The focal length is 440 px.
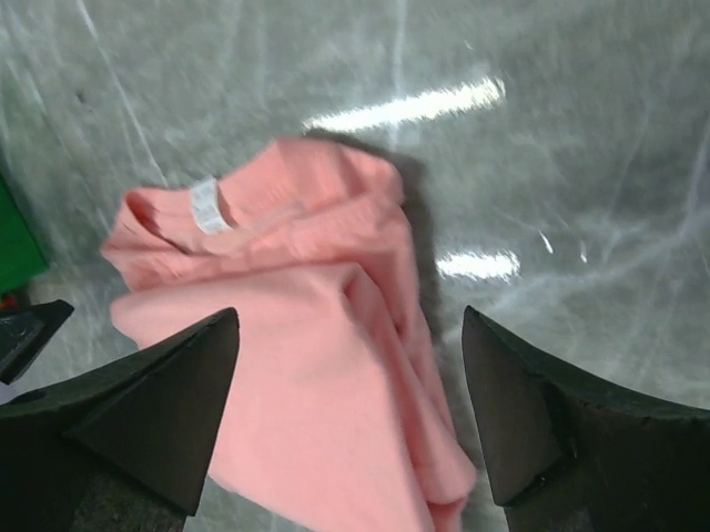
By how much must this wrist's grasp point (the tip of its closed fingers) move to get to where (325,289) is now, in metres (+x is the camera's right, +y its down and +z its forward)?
(-0.012, -0.007, 0.047)

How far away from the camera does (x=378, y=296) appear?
8.06 inches

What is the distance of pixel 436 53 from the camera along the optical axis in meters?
0.175

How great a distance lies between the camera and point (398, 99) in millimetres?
190

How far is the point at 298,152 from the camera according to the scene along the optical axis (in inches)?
8.34

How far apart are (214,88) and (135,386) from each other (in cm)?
20.0

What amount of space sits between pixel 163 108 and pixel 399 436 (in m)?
0.235

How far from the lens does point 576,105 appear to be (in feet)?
0.518

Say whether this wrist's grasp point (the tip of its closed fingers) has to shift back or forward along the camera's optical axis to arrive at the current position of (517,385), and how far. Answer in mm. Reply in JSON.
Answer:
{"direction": "back", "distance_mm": 56}

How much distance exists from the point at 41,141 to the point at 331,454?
1.099 feet

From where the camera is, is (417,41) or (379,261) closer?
(417,41)

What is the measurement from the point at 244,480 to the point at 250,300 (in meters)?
0.188

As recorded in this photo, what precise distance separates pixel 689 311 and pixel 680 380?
33 millimetres

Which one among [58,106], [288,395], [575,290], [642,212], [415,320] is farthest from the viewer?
[58,106]

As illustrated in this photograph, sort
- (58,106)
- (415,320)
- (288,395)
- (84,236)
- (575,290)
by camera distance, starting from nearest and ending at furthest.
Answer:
(575,290), (415,320), (288,395), (58,106), (84,236)

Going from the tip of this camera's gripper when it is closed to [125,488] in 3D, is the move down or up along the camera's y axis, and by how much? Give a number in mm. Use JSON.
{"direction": "down", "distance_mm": 23}

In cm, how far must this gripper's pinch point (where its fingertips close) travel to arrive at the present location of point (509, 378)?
6.4

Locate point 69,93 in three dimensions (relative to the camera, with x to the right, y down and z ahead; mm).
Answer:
(-209, -121, 307)

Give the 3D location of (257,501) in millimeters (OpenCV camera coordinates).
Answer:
(-86, 193, 350)

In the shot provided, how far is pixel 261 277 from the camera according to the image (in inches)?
9.43

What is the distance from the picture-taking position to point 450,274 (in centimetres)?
21.2

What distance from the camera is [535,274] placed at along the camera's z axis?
19.1 cm

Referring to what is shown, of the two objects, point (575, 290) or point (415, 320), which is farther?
point (415, 320)

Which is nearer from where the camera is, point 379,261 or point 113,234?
point 379,261

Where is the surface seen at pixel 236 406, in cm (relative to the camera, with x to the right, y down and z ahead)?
(-8.8, 9.9, 30.3)

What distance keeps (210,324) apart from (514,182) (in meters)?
0.130

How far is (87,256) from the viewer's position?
1.280 ft
